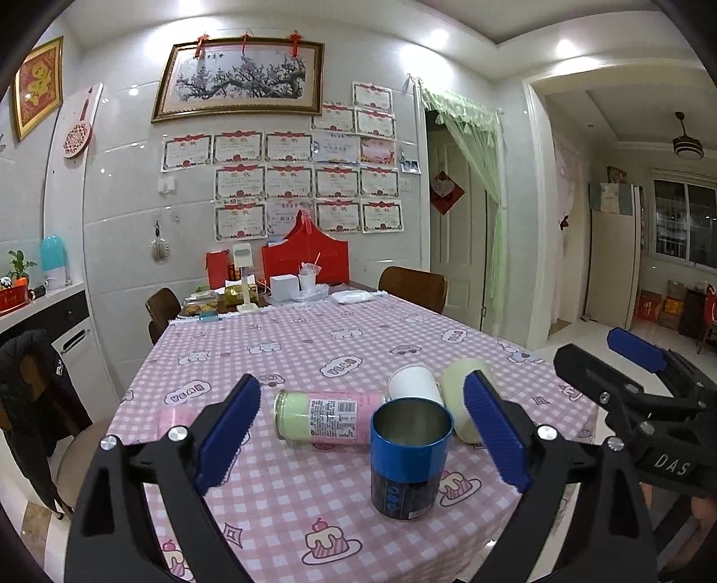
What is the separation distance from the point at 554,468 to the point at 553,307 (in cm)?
268.2

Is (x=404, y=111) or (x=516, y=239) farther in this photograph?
(x=516, y=239)

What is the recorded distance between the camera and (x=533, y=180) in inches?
70.15

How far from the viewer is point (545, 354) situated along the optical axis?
6.425 feet

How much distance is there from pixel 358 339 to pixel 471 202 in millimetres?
2097

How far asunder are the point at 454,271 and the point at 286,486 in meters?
2.498

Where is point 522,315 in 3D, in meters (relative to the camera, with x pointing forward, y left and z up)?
(2.119, -1.414, -0.136)

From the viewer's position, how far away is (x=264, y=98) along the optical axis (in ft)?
3.732

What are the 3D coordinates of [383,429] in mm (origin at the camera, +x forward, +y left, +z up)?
(220, -20, -112)

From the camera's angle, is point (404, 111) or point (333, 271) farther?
point (404, 111)

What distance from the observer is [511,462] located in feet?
0.219

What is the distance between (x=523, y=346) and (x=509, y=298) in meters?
0.452

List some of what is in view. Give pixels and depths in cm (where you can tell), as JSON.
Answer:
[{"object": "white paper cup", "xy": [414, 383], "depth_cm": 34.4}, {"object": "pale green cup", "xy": [457, 398]}, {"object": "blue cup", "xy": [410, 457], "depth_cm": 17.3}, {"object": "bottle", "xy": [326, 417], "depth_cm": 28.8}]

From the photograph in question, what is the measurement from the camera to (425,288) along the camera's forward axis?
1070 mm

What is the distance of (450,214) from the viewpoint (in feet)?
7.851

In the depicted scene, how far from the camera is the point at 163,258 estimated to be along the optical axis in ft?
3.700

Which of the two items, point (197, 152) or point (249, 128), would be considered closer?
point (197, 152)

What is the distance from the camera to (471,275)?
7.865 feet
